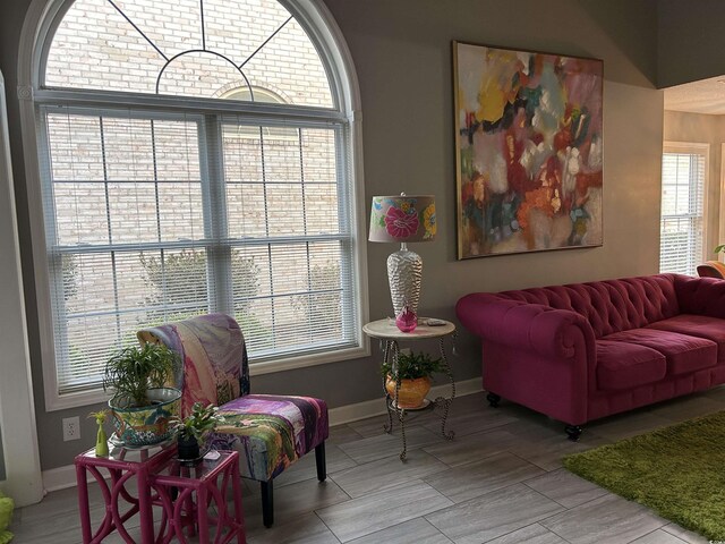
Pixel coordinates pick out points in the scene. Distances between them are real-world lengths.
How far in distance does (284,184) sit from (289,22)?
975mm

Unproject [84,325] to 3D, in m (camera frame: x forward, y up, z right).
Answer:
(2.94, -0.28, -1.46)

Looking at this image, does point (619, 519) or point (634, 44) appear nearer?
point (619, 519)

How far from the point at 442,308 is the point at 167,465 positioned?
7.30ft

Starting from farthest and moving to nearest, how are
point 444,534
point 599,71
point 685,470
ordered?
point 599,71 → point 685,470 → point 444,534

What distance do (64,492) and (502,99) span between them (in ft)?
11.9

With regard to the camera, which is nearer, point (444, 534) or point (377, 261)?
point (444, 534)

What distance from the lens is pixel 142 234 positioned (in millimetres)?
3041

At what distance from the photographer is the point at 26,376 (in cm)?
265

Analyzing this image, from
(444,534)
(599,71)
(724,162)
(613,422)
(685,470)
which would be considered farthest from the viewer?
(724,162)

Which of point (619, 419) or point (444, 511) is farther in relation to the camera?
point (619, 419)

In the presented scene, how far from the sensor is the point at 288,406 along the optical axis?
264 centimetres

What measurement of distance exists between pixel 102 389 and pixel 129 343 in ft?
0.88

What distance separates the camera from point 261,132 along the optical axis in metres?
3.33

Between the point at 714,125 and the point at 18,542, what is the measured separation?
712cm

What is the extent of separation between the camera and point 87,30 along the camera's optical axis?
2896mm

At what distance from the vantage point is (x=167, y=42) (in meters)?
3.09

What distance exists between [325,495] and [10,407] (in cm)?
154

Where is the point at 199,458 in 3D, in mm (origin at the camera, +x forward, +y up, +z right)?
(2139, -711, -620)

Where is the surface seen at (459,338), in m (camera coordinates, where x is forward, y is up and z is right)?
(4.02, -0.47, 0.69)

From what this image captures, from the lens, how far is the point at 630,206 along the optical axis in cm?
483

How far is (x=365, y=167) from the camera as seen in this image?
11.7 feet

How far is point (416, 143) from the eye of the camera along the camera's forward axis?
12.3 feet
